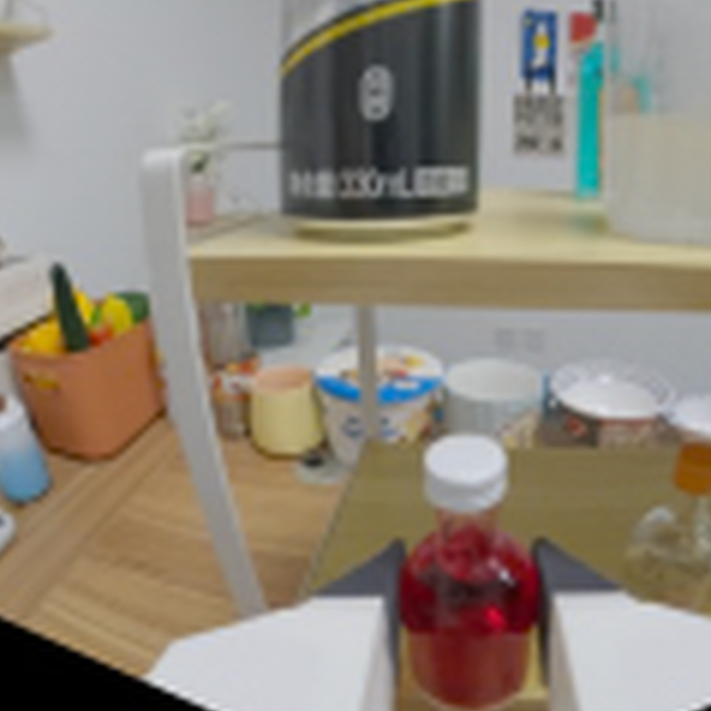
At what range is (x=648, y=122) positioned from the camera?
10.2cm

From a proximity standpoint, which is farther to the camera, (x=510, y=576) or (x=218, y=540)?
(x=218, y=540)

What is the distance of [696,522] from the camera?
0.475 ft

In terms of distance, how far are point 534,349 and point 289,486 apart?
62.78 inches

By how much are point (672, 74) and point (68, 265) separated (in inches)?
44.57

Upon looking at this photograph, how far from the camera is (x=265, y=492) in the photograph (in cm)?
56.5

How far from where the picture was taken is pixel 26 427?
1.720ft

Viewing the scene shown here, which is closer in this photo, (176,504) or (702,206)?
(702,206)

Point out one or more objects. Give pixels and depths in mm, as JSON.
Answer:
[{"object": "shelf post", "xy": [188, 373], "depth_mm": 129}, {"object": "blue box", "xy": [540, 44], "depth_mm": 1518}, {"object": "orange basket", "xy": [86, 385], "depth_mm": 566}, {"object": "orange drink", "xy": [696, 492], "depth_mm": 141}, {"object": "wooden shelf", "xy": [534, 259], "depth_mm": 100}]

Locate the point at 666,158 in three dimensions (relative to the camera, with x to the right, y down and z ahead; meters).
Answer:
(0.074, -0.047, 0.103)

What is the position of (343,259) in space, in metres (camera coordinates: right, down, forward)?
(-0.003, -0.020, 0.109)

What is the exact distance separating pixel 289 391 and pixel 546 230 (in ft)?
1.596

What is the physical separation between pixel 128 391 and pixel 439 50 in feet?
2.062

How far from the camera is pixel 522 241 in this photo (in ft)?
0.383

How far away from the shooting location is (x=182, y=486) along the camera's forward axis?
57.3cm

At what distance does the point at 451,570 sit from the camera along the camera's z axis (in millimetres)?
102

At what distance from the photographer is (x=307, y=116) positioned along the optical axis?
114mm

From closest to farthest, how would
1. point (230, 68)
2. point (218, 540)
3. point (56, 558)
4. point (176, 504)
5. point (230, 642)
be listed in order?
point (230, 642) → point (218, 540) → point (56, 558) → point (176, 504) → point (230, 68)
